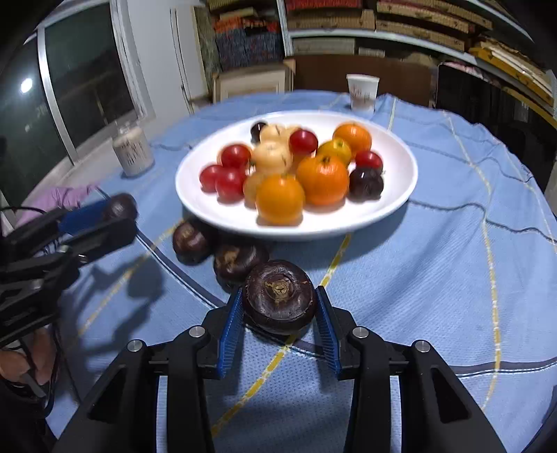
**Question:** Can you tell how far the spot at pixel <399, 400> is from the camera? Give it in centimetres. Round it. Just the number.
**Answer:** 8

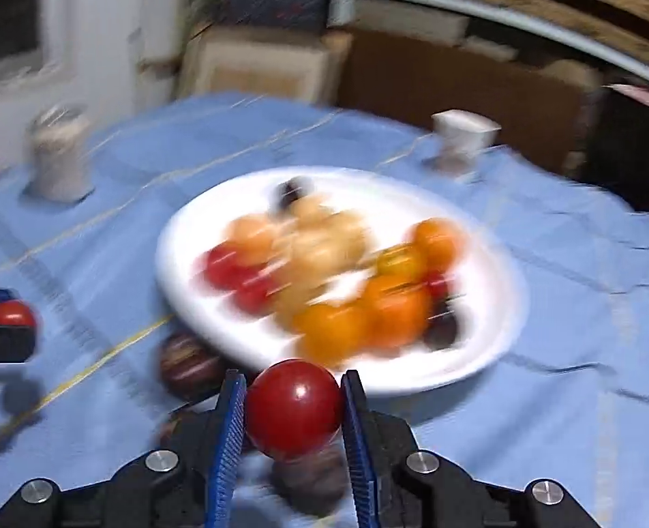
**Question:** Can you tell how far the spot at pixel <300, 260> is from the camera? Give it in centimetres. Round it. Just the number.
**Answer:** 29

